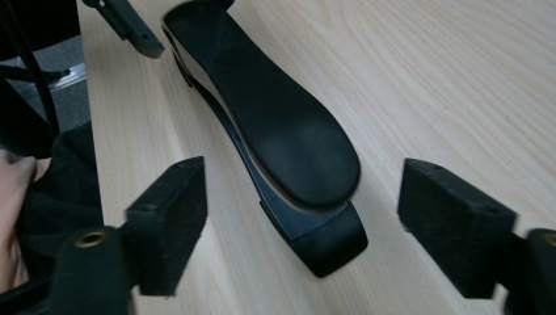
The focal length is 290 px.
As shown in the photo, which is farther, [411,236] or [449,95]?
[449,95]

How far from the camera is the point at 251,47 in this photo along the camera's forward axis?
0.558 ft

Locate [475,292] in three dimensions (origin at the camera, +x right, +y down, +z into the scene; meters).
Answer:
(0.048, 0.033, 0.069)

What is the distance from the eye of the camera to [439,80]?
226mm

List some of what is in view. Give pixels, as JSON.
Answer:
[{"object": "rounded nose", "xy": [295, 151]}]

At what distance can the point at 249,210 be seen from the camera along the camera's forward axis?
0.202 m

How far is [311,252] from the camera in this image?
0.560 feet

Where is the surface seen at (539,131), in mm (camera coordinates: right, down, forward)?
(181, -17, 195)

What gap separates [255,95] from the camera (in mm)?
146

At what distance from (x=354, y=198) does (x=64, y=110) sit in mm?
1326

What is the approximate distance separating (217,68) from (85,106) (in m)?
1.218

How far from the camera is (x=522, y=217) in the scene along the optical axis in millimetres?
174

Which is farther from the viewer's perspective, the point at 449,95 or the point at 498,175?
the point at 449,95

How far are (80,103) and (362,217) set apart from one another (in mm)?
1304

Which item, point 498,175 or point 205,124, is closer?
point 498,175

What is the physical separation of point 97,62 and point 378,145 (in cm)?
29.3

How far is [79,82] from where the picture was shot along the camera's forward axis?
3.914 ft

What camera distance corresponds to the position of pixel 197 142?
235 millimetres
